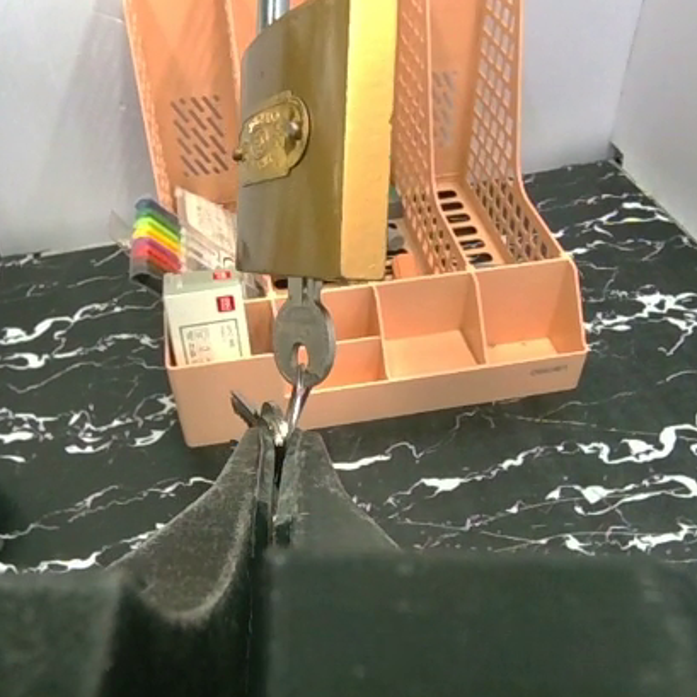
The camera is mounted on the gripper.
<question>Would a ruler show the small white box as wider than 9 cm? Answer yes or no.</question>
<answer>No.</answer>
<question>Say how far the small white box at pixel (207, 326) is from the padlock at pixel (317, 77). In centimeters, please.</question>
<answer>42.2</answer>
<question>Order the padlock and the small white box by distance to the camera: which is closest?</question>
<answer>padlock</answer>
